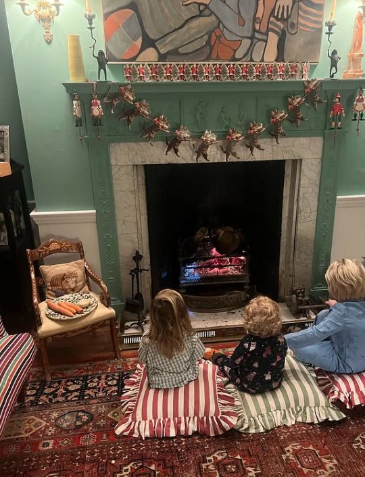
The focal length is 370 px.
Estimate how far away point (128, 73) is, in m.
2.607
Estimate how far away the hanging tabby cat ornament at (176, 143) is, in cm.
278.7
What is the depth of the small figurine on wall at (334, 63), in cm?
268.4
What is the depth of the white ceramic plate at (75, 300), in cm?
266.2
